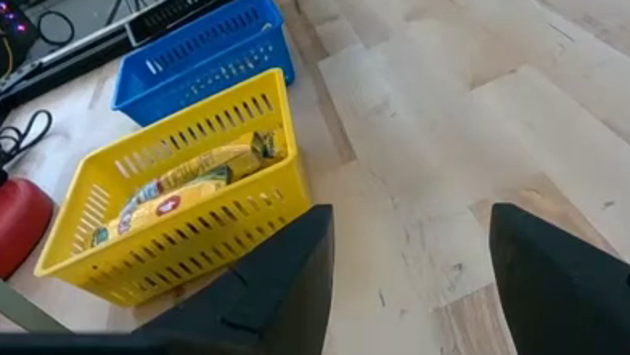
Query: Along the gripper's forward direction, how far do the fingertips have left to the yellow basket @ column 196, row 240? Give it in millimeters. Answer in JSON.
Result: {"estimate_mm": 151}
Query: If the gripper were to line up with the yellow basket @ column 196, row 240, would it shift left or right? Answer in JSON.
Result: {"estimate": "left"}
